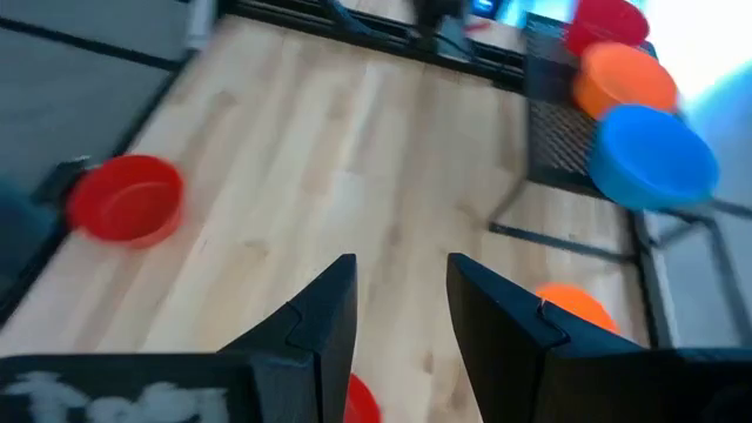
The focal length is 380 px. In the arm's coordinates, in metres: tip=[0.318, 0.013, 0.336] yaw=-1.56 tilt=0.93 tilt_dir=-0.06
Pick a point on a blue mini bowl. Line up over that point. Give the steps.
Blue mini bowl: at (653, 165)
Spot straight below the gripper: (352, 404)
Error right in the picture ≈ 0.323 m
Error up in the picture ≈ 0.228 m
Picture right, in the arm's axes = (cos(yaw), sin(yaw)) = (cos(-1.56), sin(-1.56)) = (0.011, -1.000)
Picture up, in the arm's axes = (-sin(yaw), cos(yaw)) = (1.000, 0.011)
Move = error right · picture right + error up · picture up = 0.323 · (0.011, -1.000) + 0.228 · (1.000, 0.011) = (0.232, -0.320) m
New position = tip + move = (0.318, 0.013) + (0.232, -0.320) = (0.550, -0.307) m
Length of the move = √(0.232² + (-0.320)²) = 0.395 m
Lined up before moving (within 0.02 m)? 0.395 ≥ 0.02, so no
